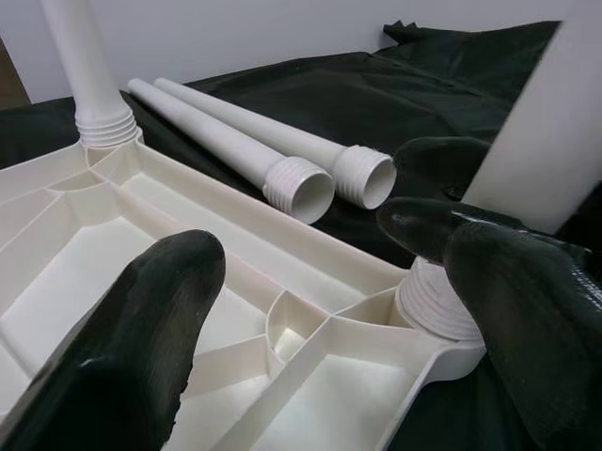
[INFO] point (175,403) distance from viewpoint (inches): 3
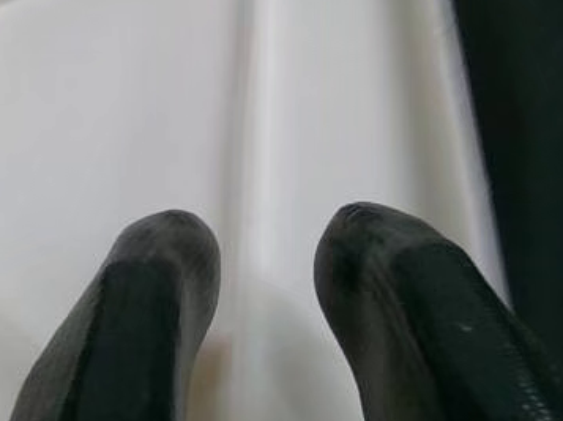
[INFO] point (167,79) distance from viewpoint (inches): 7
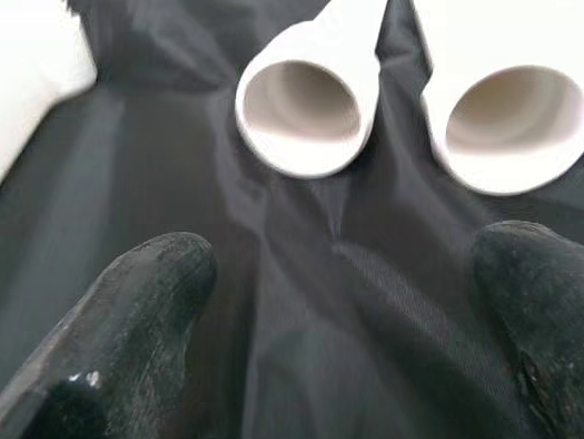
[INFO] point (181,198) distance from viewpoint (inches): 6
